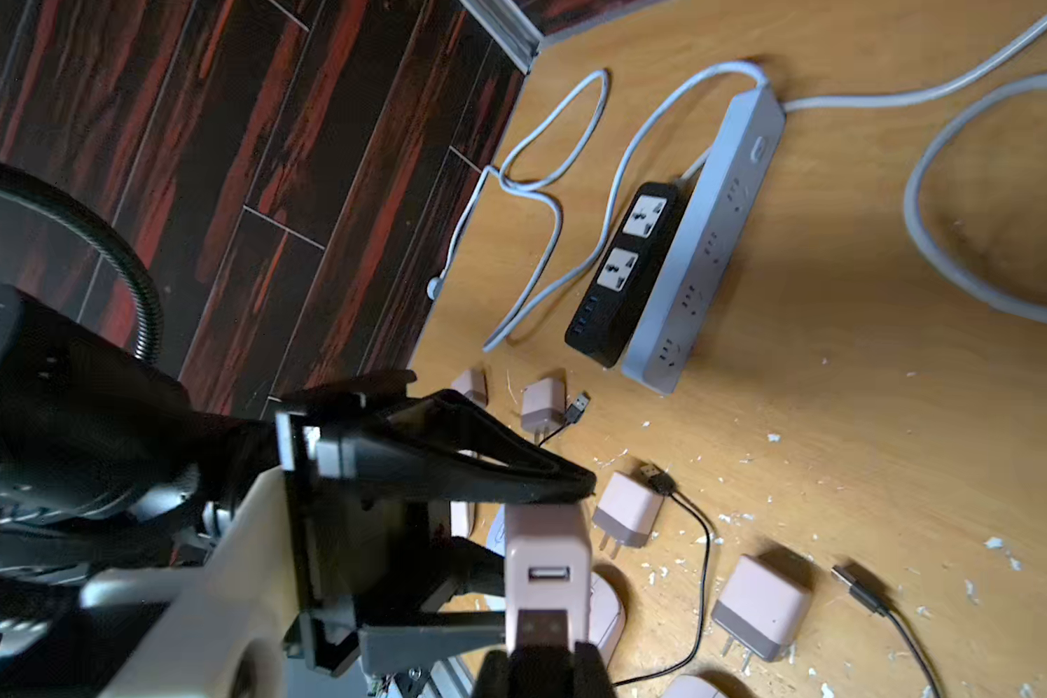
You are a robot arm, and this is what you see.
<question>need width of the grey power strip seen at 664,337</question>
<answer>approximately 4.9 cm</answer>
